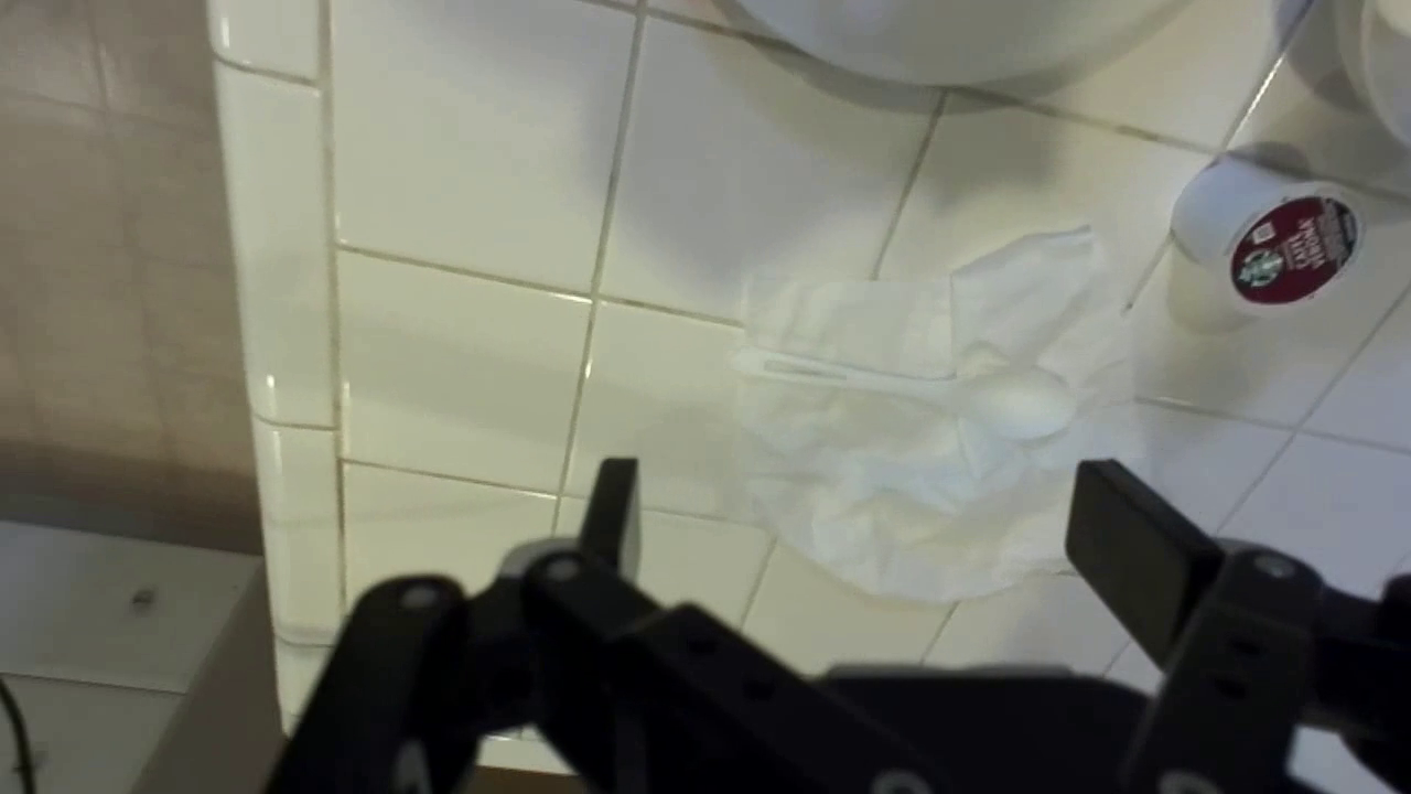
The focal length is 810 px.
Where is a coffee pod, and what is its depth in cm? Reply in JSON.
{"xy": [1247, 225], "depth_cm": 28.4}
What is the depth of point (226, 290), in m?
1.19
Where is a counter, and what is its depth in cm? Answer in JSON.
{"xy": [464, 375], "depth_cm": 35.4}
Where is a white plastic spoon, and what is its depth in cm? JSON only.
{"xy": [1020, 405], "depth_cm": 36.4}
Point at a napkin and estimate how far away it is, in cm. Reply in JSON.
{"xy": [937, 519], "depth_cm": 40.7}
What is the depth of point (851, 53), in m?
0.26
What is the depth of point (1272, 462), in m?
0.39
